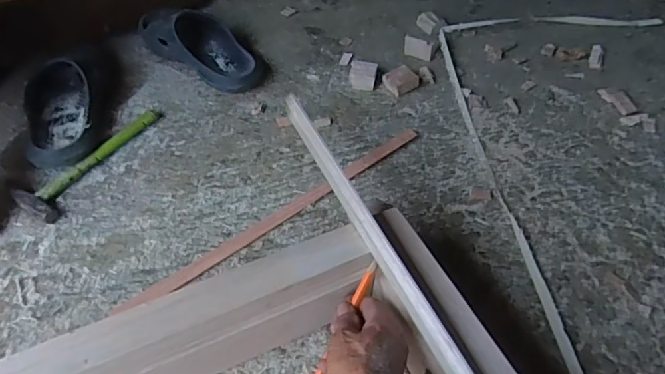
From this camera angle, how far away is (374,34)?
98.8 centimetres

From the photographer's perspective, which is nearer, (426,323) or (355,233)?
(426,323)

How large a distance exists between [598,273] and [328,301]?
13.61 inches

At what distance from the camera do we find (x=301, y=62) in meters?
0.93

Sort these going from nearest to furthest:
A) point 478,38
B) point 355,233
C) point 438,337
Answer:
1. point 438,337
2. point 355,233
3. point 478,38

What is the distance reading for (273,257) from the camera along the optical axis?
504mm

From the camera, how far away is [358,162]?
749mm

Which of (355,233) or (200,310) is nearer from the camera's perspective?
(200,310)

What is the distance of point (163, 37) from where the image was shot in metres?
0.89

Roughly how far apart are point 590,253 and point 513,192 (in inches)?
5.04

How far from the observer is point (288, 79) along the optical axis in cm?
89.0

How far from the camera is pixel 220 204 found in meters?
0.70

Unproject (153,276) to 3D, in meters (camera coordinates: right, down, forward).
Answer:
(-0.221, 0.111, 0.621)

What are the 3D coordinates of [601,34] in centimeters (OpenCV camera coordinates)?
(51.7, -29.3, 96.5)

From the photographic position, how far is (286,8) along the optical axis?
1.04 m

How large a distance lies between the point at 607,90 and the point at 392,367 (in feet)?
2.21

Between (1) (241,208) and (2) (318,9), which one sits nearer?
(1) (241,208)

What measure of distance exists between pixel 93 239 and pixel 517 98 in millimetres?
692

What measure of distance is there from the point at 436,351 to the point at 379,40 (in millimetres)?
682

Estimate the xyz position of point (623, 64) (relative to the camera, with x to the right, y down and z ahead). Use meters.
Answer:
(0.525, -0.220, 0.905)

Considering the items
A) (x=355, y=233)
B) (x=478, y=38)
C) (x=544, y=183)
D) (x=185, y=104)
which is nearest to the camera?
(x=355, y=233)

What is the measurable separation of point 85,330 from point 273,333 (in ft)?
0.62

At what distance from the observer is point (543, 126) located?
0.81m
